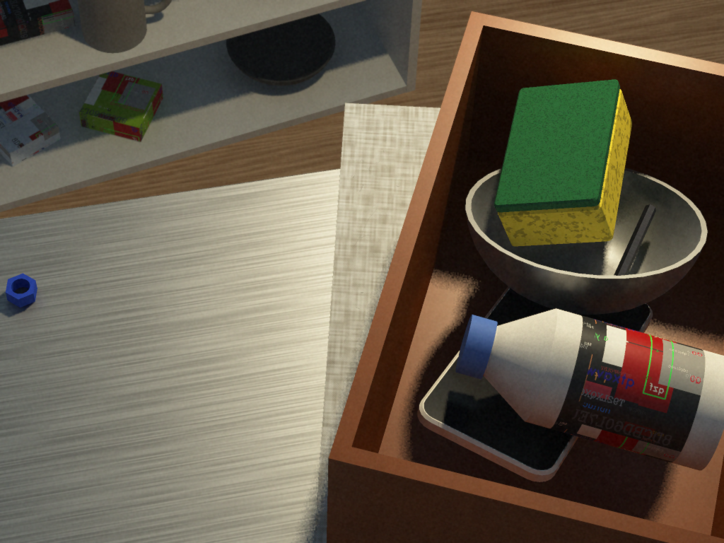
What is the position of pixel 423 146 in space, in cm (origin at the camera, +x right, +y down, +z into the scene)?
(3.8, -7.8, 106.3)

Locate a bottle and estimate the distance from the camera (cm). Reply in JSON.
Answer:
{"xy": [603, 383], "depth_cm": 82.4}

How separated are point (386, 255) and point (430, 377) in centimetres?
9.0

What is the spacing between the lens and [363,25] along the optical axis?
2.315 metres

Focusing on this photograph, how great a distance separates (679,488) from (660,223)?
14.8 centimetres

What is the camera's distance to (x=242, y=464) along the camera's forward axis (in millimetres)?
928

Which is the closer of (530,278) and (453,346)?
(530,278)

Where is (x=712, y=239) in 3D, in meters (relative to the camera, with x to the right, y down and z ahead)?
(0.210, -0.019, 1.022)

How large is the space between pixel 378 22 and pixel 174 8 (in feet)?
1.107

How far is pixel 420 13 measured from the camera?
2148 mm

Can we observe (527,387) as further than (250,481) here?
No

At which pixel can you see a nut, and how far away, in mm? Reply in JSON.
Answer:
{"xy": [19, 283], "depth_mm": 989}

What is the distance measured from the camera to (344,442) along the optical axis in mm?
799

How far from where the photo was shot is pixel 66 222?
102.1 cm

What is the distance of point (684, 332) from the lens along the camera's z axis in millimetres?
982

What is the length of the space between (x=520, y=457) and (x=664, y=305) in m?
0.192

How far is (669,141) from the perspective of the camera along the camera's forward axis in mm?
995

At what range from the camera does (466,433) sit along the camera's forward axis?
0.851 meters

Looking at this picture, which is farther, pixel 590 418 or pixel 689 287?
pixel 689 287
